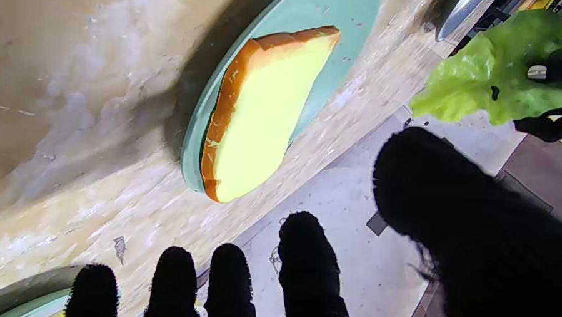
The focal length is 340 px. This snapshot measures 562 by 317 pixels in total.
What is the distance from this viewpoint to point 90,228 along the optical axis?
207 mm

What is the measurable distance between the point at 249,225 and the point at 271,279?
4.03 inches

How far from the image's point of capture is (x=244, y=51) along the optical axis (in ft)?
0.577

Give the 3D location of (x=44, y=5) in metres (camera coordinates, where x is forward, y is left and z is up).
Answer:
(0.100, 0.072, 0.047)

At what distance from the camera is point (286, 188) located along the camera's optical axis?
1.926 ft

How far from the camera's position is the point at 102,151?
0.542ft

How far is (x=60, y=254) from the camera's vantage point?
0.659 ft

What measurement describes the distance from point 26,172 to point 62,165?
16mm

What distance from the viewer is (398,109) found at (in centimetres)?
92.3

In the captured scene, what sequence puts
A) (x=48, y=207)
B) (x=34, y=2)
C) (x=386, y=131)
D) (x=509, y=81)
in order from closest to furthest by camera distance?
(x=34, y=2) < (x=48, y=207) < (x=509, y=81) < (x=386, y=131)

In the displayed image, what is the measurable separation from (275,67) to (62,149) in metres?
0.121

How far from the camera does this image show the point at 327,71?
0.287 m

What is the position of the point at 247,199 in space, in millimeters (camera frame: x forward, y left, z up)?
(453, 45, -55)

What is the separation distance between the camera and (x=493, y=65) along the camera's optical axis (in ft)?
1.290

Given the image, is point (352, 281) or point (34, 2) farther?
point (352, 281)

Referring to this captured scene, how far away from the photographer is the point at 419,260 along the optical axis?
0.690 meters

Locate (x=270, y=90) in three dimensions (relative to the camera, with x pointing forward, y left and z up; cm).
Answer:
(21.8, 0.7, 4.2)

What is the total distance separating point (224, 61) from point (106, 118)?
61 mm

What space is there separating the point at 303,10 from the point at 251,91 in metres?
0.056

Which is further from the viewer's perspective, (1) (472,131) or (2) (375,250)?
(1) (472,131)

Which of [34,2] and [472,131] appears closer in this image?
[34,2]

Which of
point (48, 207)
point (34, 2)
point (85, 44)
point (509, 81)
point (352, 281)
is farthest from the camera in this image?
point (352, 281)

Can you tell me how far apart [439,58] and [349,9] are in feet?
2.149
